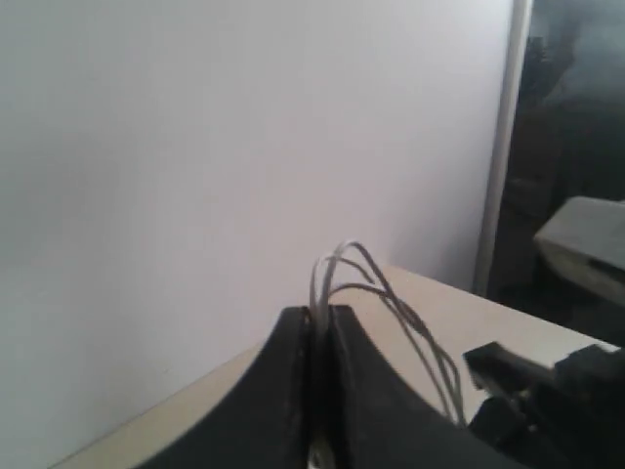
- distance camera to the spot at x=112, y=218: 508 mm.
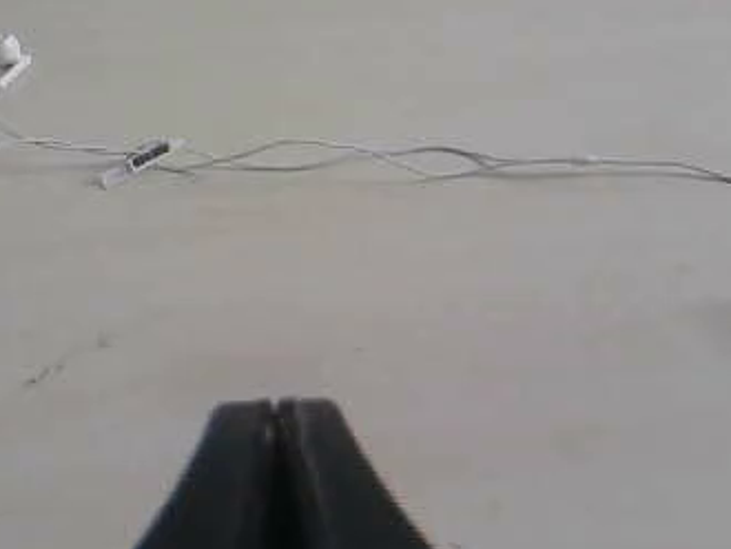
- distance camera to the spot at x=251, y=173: 469 mm.
